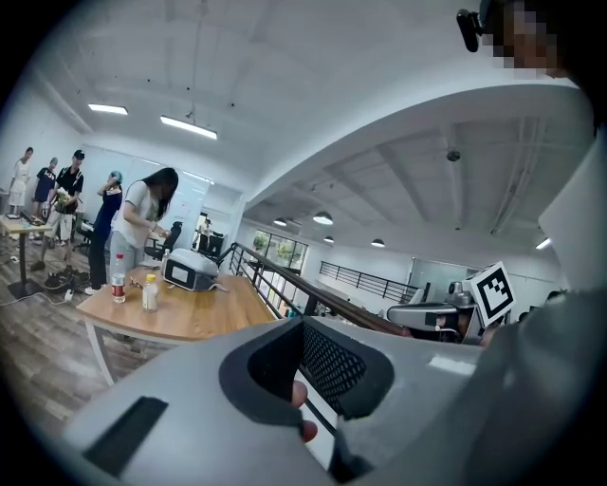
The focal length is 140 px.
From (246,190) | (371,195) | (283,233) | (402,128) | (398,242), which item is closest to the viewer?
(402,128)

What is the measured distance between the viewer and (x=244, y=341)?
72mm

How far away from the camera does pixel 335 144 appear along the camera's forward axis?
1.062m

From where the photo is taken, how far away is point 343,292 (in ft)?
22.991

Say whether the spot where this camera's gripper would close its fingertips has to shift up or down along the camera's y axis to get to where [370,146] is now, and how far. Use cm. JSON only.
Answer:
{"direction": "up", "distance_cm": 84.1}

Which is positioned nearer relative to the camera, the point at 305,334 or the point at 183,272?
the point at 305,334

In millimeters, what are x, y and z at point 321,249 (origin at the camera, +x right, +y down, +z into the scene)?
(1166, 252, 8508)

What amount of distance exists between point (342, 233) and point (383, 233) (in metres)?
2.119

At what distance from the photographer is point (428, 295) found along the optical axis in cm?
438.1

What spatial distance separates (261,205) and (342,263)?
16.642 ft

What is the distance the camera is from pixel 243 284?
4.137ft

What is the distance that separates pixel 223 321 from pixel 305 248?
25.470ft

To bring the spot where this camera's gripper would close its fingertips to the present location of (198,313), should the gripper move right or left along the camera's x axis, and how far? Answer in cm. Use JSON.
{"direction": "left", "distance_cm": 53.3}

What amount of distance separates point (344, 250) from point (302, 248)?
2387 mm

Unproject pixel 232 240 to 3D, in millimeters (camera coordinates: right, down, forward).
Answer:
(-1813, -115, 3586)

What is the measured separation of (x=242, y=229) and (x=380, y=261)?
21.219ft

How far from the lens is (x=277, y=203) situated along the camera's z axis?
6.638 meters

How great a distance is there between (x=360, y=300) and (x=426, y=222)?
14.312 feet

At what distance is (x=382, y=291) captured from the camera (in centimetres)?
550.4

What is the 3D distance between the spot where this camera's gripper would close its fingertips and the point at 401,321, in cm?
16.2

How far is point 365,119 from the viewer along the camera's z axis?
0.794 m

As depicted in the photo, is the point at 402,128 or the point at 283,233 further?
the point at 283,233

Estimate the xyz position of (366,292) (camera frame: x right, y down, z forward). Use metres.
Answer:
(2.991, 2.205, 6.103)

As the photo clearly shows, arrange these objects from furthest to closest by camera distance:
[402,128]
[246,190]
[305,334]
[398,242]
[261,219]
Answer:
[261,219], [398,242], [246,190], [402,128], [305,334]

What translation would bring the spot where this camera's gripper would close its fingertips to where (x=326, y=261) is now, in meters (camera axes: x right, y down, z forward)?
(1.492, 0.934, 8.323)

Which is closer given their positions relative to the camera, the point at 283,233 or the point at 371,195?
the point at 371,195

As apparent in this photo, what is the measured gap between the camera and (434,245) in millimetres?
4214
